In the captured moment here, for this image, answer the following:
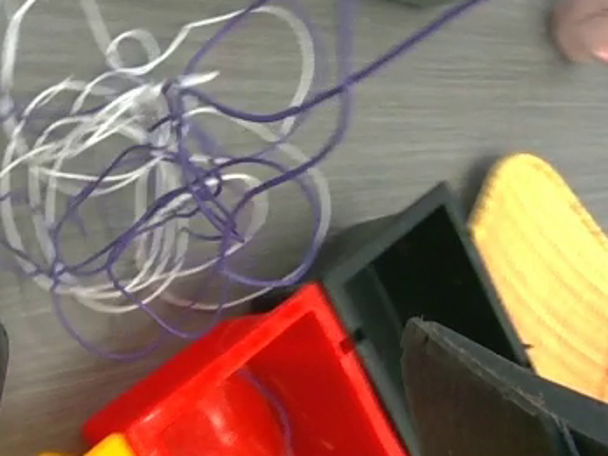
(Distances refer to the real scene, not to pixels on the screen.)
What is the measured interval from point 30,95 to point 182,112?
0.295 ft

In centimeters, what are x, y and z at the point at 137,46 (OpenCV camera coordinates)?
(-9.4, -10.3, 38.1)

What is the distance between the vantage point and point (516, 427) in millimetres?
98

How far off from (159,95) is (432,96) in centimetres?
24.4

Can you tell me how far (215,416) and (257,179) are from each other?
144mm

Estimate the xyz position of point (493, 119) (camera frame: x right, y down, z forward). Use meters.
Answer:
(0.156, -0.090, 0.597)

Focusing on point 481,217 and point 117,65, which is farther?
point 481,217

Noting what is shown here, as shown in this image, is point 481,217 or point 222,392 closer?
point 222,392

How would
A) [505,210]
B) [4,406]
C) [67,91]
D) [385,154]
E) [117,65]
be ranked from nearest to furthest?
1. [4,406]
2. [67,91]
3. [117,65]
4. [385,154]
5. [505,210]

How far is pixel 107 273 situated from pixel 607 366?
43.9 centimetres

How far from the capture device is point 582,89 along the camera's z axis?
707 mm

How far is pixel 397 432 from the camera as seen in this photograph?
0.347 meters

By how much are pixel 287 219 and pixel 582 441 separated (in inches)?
13.70

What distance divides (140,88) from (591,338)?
429 millimetres

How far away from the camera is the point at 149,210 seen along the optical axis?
0.366 metres

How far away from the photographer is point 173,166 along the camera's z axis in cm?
38.1

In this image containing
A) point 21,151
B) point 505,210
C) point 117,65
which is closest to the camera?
point 21,151

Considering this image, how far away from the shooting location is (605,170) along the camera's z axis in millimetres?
704

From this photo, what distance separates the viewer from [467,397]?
116mm

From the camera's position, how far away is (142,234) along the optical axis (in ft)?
1.184

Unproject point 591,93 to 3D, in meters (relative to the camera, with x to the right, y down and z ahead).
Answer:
(0.280, -0.132, 0.716)

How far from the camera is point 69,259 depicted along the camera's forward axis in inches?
13.04

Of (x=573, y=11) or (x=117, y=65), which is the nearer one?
(x=117, y=65)
